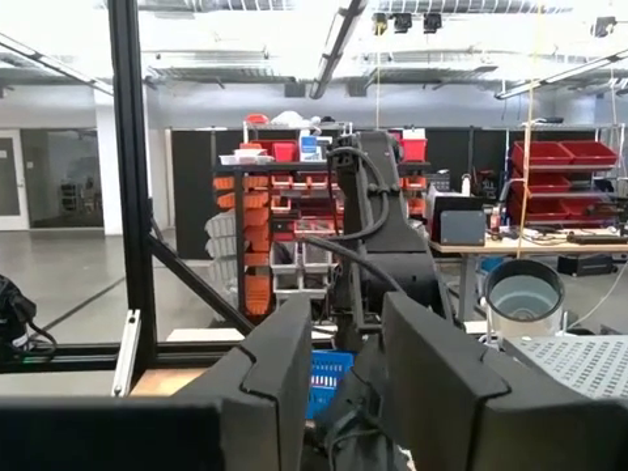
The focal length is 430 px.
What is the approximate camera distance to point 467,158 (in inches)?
187.88

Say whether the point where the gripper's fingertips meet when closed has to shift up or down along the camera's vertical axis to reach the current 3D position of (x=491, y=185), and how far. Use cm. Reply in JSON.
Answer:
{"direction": "up", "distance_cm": 56.3}

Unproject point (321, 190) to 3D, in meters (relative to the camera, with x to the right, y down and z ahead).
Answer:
(0.040, -0.264, 2.488)

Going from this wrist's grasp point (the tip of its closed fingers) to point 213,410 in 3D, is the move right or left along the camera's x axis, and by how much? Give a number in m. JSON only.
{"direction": "left", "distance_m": 0.016}

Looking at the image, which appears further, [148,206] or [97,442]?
[148,206]

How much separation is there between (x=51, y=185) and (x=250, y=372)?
578.1 cm

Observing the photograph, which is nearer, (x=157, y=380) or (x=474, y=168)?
(x=157, y=380)

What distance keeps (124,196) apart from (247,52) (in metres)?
4.308

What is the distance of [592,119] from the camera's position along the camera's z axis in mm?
5182

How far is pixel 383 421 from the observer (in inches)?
13.38

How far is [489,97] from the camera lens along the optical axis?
5.031 metres

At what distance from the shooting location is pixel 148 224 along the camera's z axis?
684mm

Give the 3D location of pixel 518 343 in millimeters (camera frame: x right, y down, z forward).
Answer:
(236, 125, 492)

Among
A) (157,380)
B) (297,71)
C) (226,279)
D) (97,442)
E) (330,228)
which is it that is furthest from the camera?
(297,71)

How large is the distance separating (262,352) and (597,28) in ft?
17.418

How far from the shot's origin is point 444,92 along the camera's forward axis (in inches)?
196.75

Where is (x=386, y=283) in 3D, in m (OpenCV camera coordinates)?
(0.061, 0.040, 0.357)

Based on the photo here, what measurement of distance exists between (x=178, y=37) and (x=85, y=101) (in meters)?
1.528

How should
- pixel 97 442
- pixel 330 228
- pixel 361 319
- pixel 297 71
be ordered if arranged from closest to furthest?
pixel 97 442 < pixel 361 319 < pixel 330 228 < pixel 297 71

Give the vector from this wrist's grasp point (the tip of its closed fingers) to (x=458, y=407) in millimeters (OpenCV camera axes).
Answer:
(14, 7, -45)

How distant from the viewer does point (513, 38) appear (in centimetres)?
440.1

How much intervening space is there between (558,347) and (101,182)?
17.490 ft

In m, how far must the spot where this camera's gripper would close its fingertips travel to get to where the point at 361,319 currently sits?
0.240

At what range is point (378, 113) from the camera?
496.6cm

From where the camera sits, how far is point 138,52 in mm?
647

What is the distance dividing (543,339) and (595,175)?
5.010 metres

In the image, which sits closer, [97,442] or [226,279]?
[97,442]
